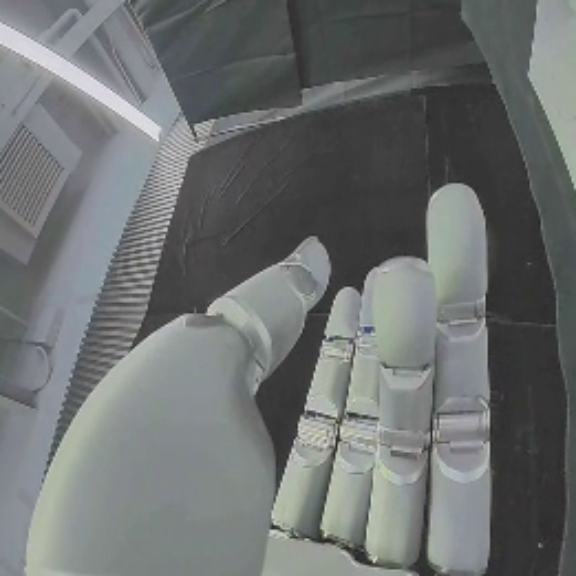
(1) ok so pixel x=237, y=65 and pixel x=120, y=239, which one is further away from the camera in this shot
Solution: pixel x=120, y=239
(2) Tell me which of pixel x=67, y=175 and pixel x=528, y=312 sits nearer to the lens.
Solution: pixel x=528, y=312
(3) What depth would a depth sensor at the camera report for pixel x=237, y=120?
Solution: 1.44 metres
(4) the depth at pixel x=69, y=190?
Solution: 1.62 metres
